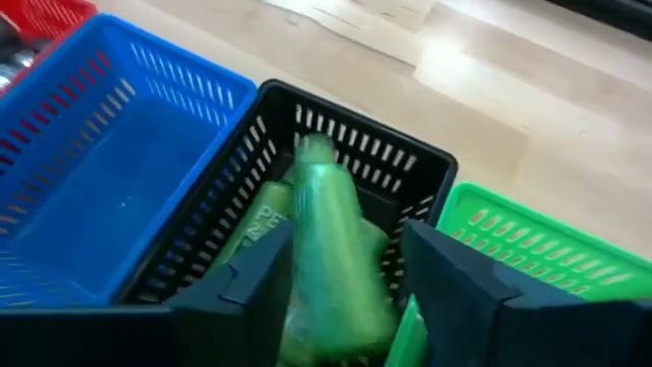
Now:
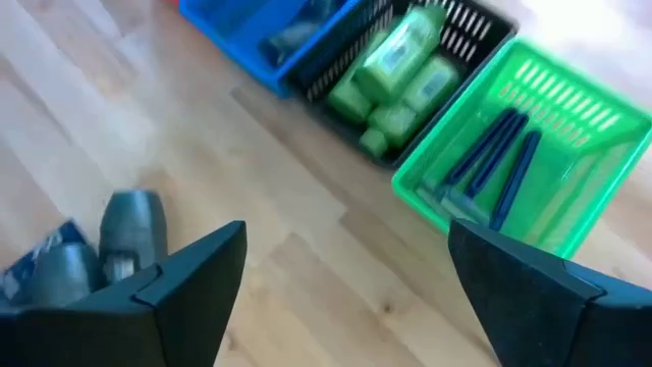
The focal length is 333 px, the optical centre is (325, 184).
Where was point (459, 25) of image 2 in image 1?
[373, 155]
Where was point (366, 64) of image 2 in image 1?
hidden
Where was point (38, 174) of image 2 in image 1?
out of view
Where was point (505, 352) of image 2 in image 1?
on the gripper
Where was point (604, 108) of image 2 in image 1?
[605, 263]
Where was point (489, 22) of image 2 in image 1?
[412, 155]
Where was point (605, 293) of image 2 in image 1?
on the gripper
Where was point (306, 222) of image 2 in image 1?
out of view
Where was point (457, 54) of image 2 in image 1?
[379, 184]
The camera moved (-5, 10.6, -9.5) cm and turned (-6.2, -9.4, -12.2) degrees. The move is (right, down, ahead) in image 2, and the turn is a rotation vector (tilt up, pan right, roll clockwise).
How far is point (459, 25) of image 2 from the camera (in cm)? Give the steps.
In image 1: (373, 155)
Lens distortion: small
With the camera's turn undone = (373, 155) rotated by (6.2, 9.4, 12.2) degrees = (441, 134)
Disparity in y = 134 - 25 = 109 px
Pixels from centre = 134 - 184 = -50 px
Depth = (focal length * move down - pixels from centre * move ahead) / disparity = (333 * 10.6 - (-50) * (-9.5)) / 109 = (3529.8 - 475) / 109 = 3054.8 / 109 = 28.0 cm
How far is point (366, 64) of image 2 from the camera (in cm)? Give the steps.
In image 1: hidden, so can't triangulate
Depth ~ 24.3 cm
